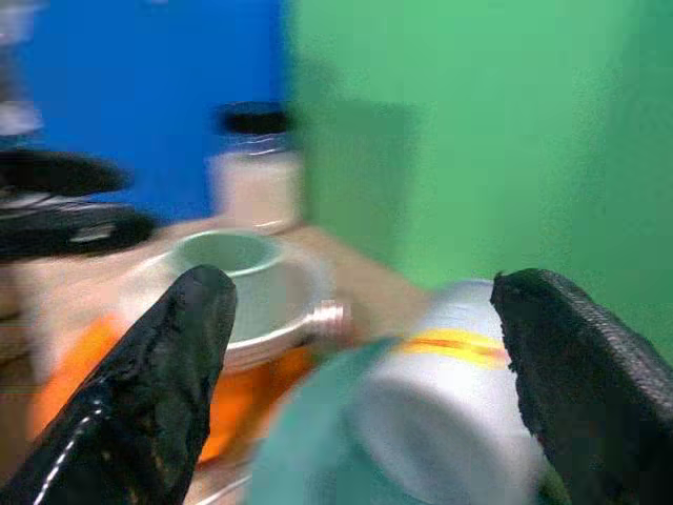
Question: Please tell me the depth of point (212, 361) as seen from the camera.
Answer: About 86 mm.

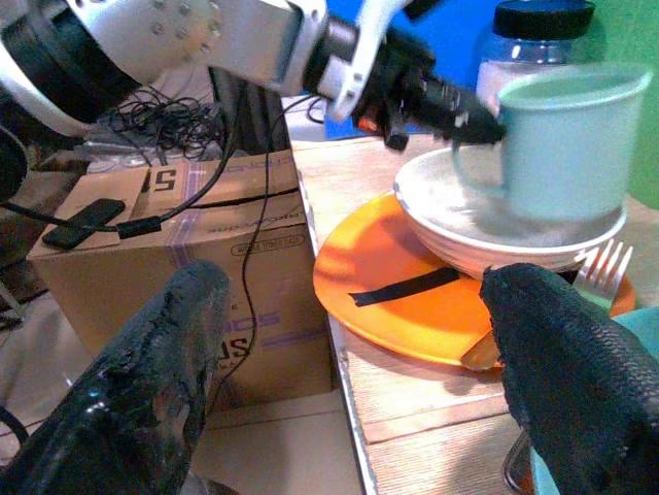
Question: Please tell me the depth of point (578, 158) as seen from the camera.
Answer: About 243 mm.

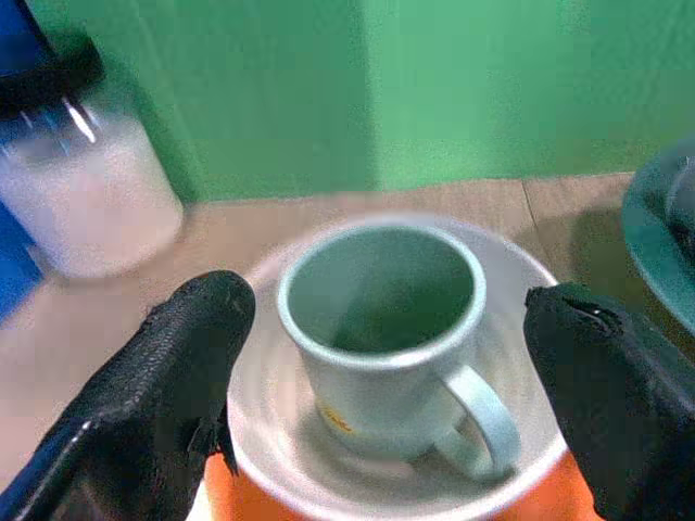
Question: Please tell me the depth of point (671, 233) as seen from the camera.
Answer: About 222 mm.

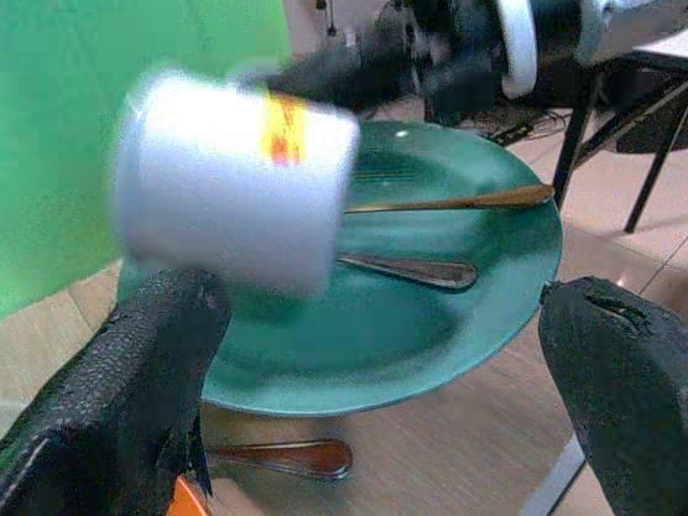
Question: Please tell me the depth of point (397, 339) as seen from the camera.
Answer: About 236 mm.

